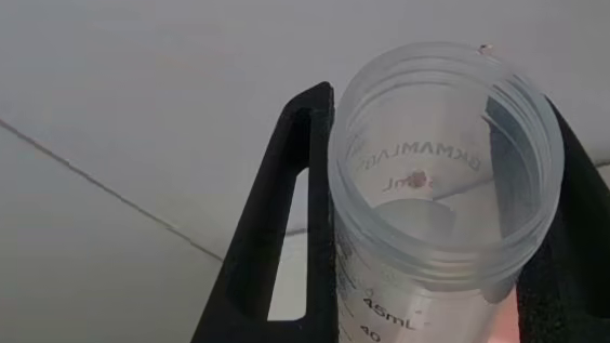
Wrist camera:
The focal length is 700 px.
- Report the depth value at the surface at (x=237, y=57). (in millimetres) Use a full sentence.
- The distance between the lens and the surface at (x=237, y=57) is 305 mm.
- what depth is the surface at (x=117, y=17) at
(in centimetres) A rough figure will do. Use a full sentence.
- From the lens, the surface at (x=117, y=17) is about 28 cm away.
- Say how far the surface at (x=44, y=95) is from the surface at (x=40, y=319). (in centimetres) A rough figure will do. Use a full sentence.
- The direct distance between the surface at (x=44, y=95) and the surface at (x=40, y=319) works out to 33 cm.
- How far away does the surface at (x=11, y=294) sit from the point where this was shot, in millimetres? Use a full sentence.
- From the lens, the surface at (x=11, y=294) is about 549 mm away.
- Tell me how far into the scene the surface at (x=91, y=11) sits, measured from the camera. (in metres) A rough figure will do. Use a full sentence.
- The distance between the lens and the surface at (x=91, y=11) is 0.28 m.
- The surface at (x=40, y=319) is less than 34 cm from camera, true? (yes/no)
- no
